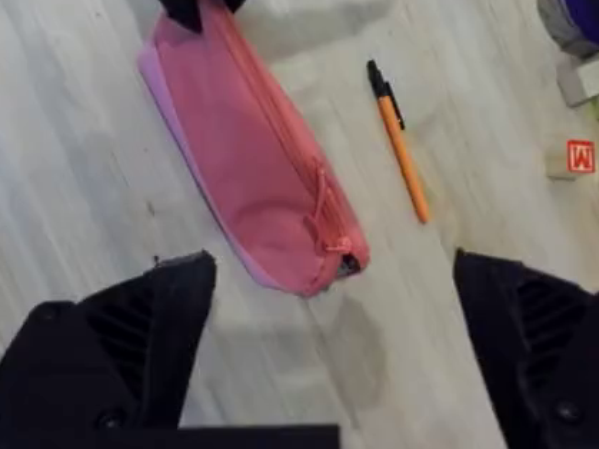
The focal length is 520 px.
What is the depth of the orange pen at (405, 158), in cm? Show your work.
True span ≈ 14.4 cm
Endpoints: (373, 61), (426, 221)
Span in pixels = √((426 - 373)² + (221 - 61)²) = 169 px
Distance = focal length · true span / span in pixels = 520 · 14.4 / 169 = 44.3 cm
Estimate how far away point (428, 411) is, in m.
0.44
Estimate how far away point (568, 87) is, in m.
0.50
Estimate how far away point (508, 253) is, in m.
0.48
